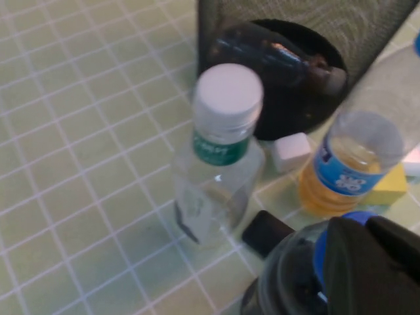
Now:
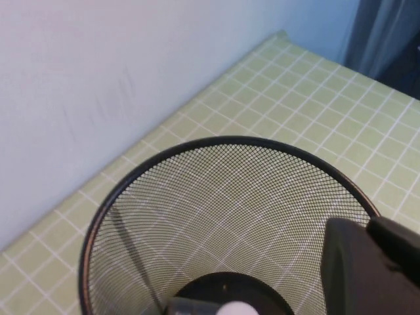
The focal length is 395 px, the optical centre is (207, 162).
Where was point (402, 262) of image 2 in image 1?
on the gripper
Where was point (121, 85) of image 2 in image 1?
out of view
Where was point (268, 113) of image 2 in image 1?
out of view
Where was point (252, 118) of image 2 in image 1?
out of view
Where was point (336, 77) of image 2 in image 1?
out of view
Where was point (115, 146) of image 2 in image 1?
out of view
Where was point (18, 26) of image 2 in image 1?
out of view
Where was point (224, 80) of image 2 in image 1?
out of view
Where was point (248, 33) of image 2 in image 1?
out of view
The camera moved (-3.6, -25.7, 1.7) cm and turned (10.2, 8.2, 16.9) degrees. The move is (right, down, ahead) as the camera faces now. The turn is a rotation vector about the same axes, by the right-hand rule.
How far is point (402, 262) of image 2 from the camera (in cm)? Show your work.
In image 1: it moves with the camera, so can't triangulate
Depth ≈ 8.9 cm
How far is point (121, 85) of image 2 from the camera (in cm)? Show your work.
In image 1: out of view, so can't triangulate
Depth ≈ 54.8 cm
